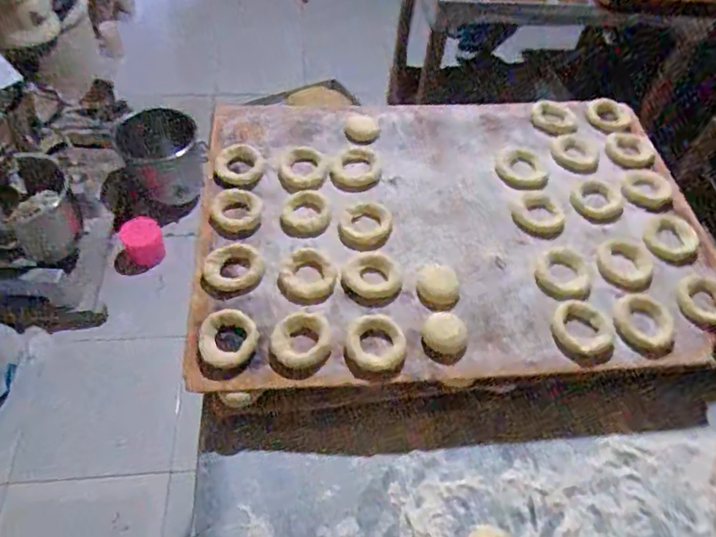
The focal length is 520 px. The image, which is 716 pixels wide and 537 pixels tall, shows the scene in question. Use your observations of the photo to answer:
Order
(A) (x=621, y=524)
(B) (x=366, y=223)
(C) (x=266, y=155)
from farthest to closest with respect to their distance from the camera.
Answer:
(C) (x=266, y=155)
(B) (x=366, y=223)
(A) (x=621, y=524)

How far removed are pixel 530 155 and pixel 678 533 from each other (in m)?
0.47

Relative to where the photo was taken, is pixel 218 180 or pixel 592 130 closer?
pixel 218 180

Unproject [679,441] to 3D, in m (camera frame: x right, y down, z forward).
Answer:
(0.335, 0.181, 0.543)

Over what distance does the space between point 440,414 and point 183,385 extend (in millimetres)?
259

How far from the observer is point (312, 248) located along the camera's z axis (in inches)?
23.28

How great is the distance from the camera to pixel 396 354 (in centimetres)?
52.0

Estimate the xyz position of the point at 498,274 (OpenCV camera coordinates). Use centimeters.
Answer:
(15.9, 0.7, 59.2)

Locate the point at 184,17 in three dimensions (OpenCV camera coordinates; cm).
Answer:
(-16.1, -23.2, 48.1)

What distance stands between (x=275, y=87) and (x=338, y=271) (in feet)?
0.86

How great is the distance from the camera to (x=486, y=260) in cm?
60.3

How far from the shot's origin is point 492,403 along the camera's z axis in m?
0.54

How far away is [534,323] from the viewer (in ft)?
1.82

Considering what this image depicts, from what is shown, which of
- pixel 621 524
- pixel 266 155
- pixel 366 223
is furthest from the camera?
pixel 266 155

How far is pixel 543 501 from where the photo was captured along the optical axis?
0.50 m

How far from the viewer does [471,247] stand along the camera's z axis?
612 millimetres

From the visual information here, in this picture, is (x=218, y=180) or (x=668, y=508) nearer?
(x=668, y=508)

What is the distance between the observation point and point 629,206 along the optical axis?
0.67 meters

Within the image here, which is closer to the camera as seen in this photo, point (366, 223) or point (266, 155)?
point (366, 223)

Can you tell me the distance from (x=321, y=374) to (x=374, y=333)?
0.07 m

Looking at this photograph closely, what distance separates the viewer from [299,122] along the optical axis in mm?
745

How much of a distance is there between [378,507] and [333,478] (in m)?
0.05

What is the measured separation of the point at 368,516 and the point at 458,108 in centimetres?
59.8
